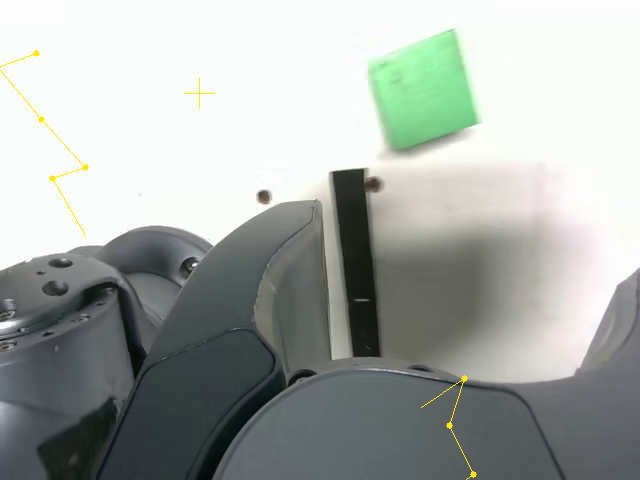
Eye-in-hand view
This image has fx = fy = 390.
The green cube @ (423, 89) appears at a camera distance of 16.5 centimeters.
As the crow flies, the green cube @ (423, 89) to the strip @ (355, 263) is 10.8 centimeters.
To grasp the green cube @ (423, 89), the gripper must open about 3.9 centimeters.
